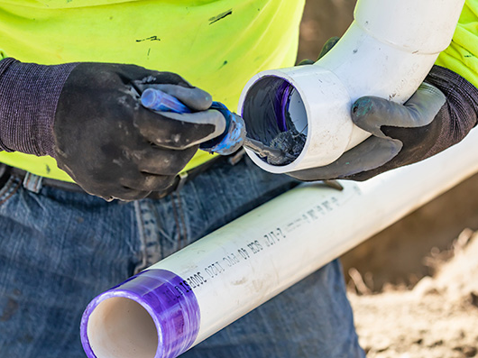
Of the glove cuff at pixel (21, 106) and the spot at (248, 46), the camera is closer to the glove cuff at pixel (21, 106).
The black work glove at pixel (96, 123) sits 688 mm from the camera.
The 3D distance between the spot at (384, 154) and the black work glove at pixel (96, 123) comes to 237 mm.
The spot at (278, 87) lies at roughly 791 mm from the camera.
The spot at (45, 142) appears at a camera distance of 718 mm.
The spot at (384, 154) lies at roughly 785 mm from the camera.
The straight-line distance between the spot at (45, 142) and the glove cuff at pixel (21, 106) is 31 mm.
